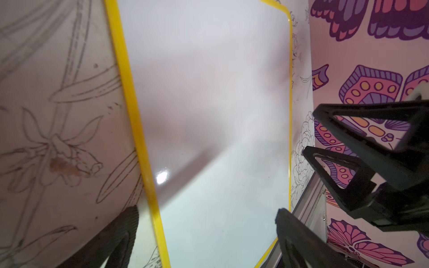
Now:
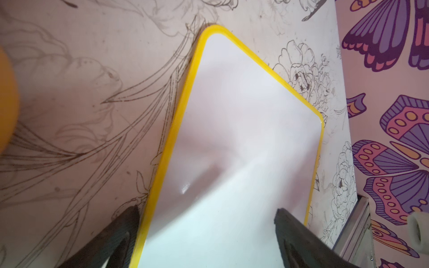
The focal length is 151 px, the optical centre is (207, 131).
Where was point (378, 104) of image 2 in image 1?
[339, 75]
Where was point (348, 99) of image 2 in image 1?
[313, 71]
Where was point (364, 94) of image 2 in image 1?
[327, 65]
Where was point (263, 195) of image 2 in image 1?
[223, 155]
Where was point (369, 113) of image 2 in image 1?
[331, 85]
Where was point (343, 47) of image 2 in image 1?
[312, 14]
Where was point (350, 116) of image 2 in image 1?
[314, 89]
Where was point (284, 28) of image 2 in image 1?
out of view
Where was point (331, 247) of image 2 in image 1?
[291, 211]
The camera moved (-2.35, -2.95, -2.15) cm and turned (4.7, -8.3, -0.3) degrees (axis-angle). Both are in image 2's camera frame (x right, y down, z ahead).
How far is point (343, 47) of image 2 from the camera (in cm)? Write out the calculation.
In image 1: (312, 14)
Lens distortion: small, but non-square pixels can throw off triangulation
Depth ≈ 28.0 cm
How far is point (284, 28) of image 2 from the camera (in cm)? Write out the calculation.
In image 1: out of view, so can't triangulate
Depth ≈ 16.4 cm
